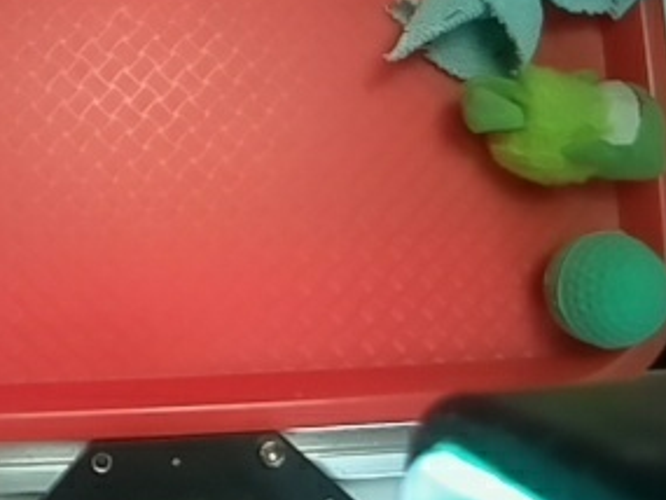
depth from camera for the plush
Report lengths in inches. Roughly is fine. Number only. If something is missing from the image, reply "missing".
11

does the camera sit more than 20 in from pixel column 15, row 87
nope

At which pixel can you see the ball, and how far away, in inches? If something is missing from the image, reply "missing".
column 608, row 288, 11 in

